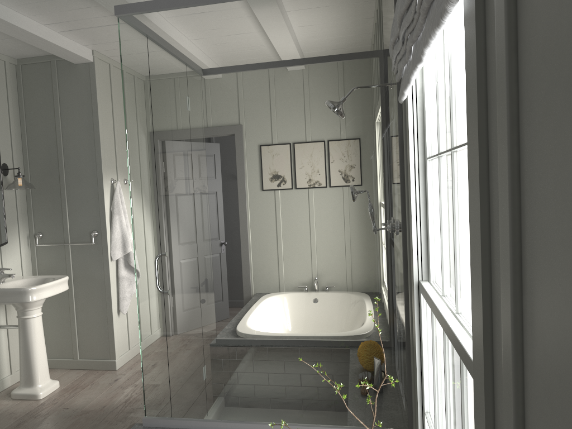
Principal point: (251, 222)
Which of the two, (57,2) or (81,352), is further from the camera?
(81,352)

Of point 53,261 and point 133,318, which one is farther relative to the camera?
point 133,318

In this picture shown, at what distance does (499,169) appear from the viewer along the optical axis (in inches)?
25.7

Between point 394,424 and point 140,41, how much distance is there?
1.97m

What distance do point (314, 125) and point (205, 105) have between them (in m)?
0.48

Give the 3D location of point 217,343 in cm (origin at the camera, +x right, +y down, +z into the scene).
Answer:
(-15, 54, 219)

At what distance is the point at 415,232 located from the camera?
67.6 inches

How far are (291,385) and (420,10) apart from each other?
5.24ft

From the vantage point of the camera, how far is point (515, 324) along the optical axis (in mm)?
623

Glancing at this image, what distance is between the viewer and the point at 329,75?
2.01m

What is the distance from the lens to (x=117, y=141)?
14.9 ft

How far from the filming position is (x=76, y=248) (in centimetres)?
437

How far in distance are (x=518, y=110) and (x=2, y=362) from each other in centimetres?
438

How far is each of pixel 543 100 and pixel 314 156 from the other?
1526mm

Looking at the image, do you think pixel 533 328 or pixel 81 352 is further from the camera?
pixel 81 352

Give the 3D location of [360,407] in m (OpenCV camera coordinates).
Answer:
(0.46, 0.78, 2.08)

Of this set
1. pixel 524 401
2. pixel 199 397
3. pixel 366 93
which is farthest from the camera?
pixel 199 397

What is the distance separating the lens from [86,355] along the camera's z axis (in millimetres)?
4426

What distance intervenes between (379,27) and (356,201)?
698 mm

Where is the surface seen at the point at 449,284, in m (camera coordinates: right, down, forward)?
(0.55, 0.17, 1.37)

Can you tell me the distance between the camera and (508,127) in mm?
610

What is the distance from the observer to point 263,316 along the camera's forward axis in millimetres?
2141

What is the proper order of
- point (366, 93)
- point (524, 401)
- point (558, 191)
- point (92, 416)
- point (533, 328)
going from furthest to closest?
point (92, 416) → point (366, 93) → point (524, 401) → point (533, 328) → point (558, 191)
